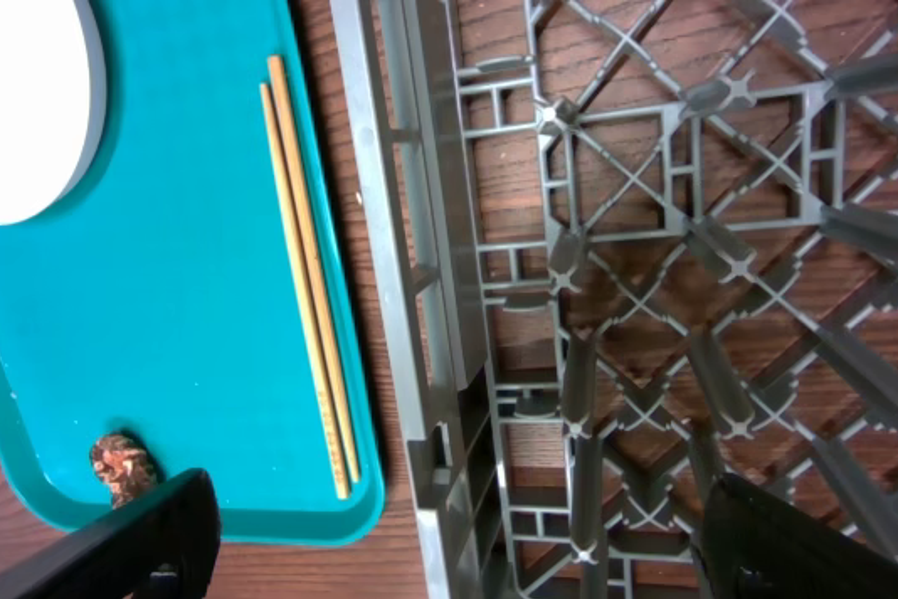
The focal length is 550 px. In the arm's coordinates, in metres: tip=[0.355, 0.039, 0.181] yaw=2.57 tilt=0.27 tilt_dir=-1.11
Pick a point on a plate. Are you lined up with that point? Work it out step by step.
Plate: pixel (0, 116)
Where the gripper would land: (546, 268)
Offset right in the image ≈ -0.325 m
Offset up in the image ≈ 0.071 m
Image right, in the arm's axes = (cos(yaw), sin(yaw)) = (cos(2.57), sin(2.57)) = (-0.841, 0.541)
Image up, in the arm's axes = (-sin(yaw), cos(yaw)) = (-0.541, -0.841)
Move = offset right · image right + offset up · image up = -0.325 · (-0.841, 0.541) + 0.071 · (-0.541, -0.841) = (0.235, -0.236) m
New position = tip + move = (0.355, 0.039) + (0.235, -0.236) = (0.590, -0.197) m
Distance to move = √(0.235² + (-0.236)²) = 0.333 m
Lined up (within 0.02 m)? 0.333 ≥ 0.02, so no
